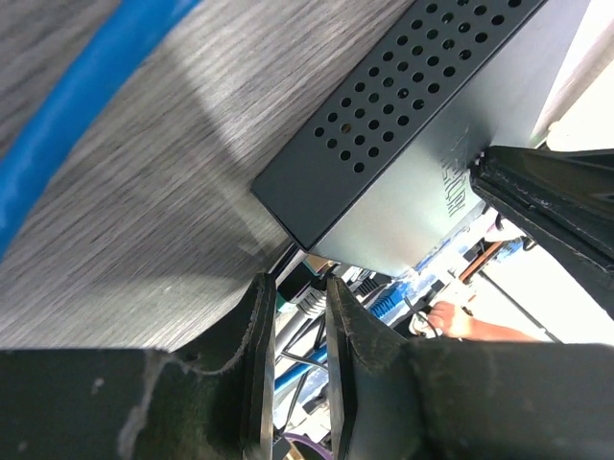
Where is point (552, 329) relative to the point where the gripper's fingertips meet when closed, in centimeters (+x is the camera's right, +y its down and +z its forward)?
(239.9, 93.5, 350.6)

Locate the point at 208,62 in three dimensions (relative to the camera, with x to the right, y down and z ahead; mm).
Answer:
(-17, -30, 66)

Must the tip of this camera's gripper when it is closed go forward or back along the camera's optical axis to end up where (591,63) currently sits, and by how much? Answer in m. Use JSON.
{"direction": "forward", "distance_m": 0.165}

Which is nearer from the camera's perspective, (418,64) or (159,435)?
(159,435)

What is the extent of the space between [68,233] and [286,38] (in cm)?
5.7

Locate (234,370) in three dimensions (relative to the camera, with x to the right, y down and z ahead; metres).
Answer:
(-0.013, 0.024, 0.065)

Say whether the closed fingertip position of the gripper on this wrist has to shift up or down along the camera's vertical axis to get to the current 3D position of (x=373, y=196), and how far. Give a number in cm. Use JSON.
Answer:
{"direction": "up", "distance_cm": 2.7}

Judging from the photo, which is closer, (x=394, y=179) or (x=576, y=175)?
(x=394, y=179)

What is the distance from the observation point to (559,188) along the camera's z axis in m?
0.12

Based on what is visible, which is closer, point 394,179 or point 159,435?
point 159,435

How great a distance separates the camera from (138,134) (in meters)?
0.07

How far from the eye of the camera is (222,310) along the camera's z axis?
0.15 m

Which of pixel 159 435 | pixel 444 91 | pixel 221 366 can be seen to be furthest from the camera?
pixel 444 91

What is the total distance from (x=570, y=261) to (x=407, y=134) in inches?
3.19

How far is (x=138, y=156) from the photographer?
70mm

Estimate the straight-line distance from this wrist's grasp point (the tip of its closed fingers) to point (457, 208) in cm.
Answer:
8.5

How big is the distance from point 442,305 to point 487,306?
10.563 feet

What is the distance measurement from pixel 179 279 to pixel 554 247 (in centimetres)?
12.4

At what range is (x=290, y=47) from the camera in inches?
2.98

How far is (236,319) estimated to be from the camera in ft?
0.31

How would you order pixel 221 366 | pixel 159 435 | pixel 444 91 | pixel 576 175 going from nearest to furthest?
pixel 159 435 < pixel 221 366 < pixel 444 91 < pixel 576 175

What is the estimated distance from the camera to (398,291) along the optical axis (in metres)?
0.28

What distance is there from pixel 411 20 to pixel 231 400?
0.09m

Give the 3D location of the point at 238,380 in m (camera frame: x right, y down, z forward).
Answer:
(-0.013, 0.028, 0.070)

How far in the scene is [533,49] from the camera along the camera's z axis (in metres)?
0.10

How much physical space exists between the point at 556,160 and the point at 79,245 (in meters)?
0.15

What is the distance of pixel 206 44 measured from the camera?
63 mm
